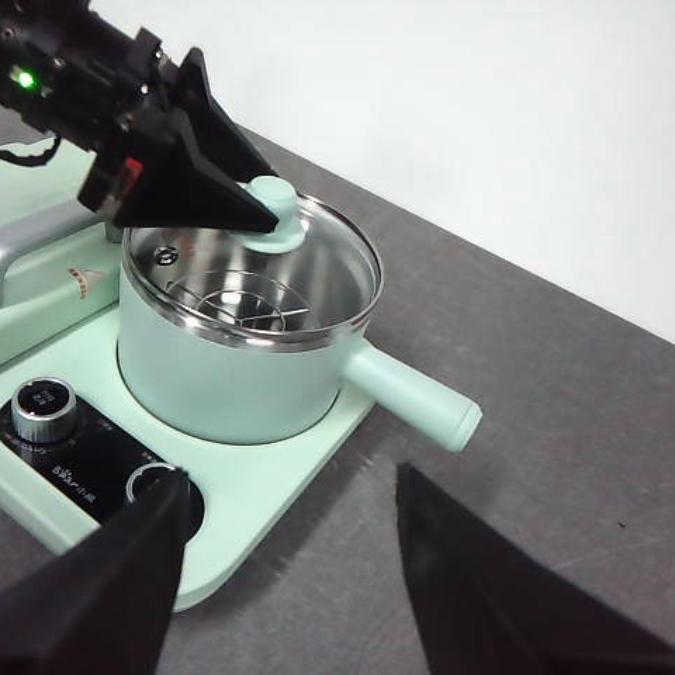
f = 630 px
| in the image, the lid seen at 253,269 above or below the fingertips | above |
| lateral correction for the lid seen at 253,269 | left |
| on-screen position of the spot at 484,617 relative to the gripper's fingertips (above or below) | below |
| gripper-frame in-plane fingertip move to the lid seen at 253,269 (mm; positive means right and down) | -26, 41 |
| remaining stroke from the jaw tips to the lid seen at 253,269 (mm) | 310 |
